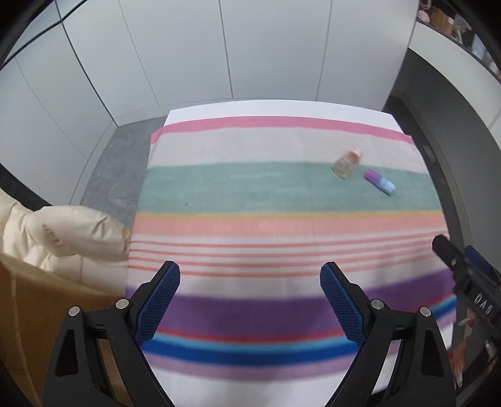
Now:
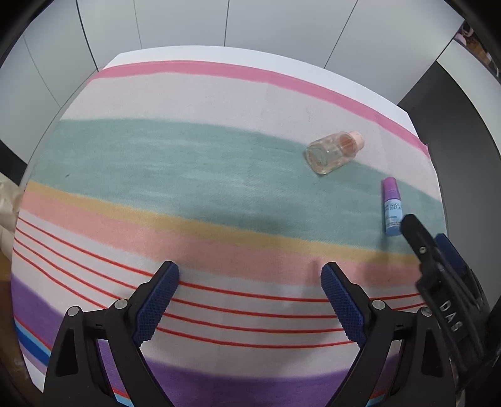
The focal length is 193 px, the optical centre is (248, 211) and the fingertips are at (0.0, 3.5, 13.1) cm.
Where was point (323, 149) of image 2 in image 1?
[341, 164]
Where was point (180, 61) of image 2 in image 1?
[233, 117]
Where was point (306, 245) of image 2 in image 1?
[347, 214]
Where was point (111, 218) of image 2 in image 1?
[239, 222]
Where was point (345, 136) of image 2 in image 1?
[351, 152]
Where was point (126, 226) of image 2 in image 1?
[250, 224]
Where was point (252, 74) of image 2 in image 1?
[286, 122]
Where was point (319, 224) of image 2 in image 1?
[349, 203]
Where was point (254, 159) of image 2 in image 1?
[307, 176]
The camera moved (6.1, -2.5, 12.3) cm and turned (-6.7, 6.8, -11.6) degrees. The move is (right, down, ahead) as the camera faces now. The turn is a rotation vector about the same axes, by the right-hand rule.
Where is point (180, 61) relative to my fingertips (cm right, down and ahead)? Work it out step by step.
Match in image 1: (233, 117)
Lens distortion: too large to triangulate
Estimated depth ≈ 18.1 cm
Right of the camera ≈ -8.8 cm
Down from the camera ≈ -19.4 cm
Offset = (right, down, depth) - fingertips = (-8.8, -19.4, 18.1) - (0.0, 3.5, 13.1) = (-8.8, -22.9, 5.0) cm
Between the fingers? no
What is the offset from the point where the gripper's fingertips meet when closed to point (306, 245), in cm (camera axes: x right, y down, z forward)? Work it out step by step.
Match in image 1: (347, 214)
Lens distortion: too large to triangulate
Estimated depth ≈ 13.2 cm
Right of the camera ≈ 4.1 cm
Down from the camera ≈ 2.4 cm
Offset = (right, down, depth) - fingertips = (4.1, 2.4, 13.2) - (0.0, 3.5, 13.1) = (4.1, -1.1, 0.1) cm
Between the fingers? maybe
